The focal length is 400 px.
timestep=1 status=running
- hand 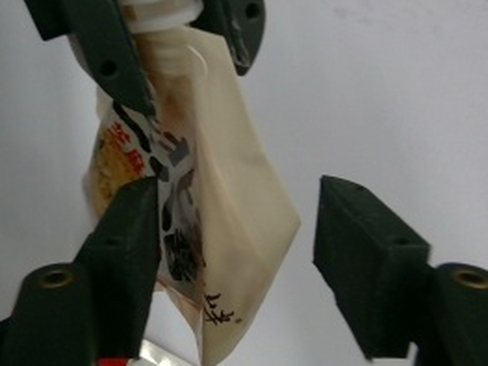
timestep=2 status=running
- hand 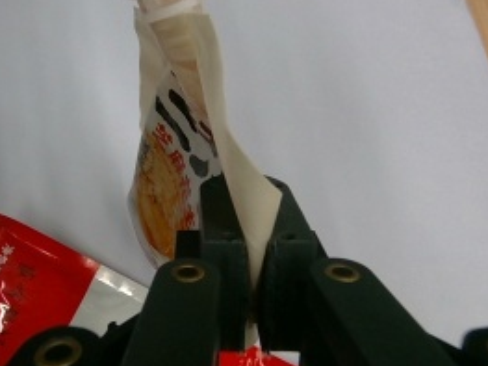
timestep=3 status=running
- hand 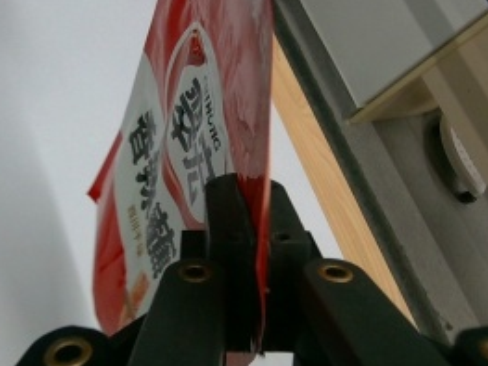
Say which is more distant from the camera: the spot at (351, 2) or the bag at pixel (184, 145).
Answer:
spot at (351, 2)
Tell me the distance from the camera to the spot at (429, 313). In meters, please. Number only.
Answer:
1.434
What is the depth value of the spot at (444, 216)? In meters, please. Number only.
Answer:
1.720
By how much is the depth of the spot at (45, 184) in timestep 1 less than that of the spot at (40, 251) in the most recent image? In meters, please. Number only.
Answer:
0.066
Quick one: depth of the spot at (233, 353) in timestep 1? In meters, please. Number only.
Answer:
0.233
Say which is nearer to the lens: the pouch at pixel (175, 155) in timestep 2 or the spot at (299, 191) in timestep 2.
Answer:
pouch at pixel (175, 155) in timestep 2
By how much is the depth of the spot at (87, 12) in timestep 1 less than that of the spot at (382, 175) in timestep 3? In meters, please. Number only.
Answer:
1.565
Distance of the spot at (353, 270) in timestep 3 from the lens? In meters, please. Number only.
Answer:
0.074
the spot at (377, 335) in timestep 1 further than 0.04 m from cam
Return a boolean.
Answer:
True
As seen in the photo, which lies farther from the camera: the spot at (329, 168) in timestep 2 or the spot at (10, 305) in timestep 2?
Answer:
spot at (329, 168) in timestep 2
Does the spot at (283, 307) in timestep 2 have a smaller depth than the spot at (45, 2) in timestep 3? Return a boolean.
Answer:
True
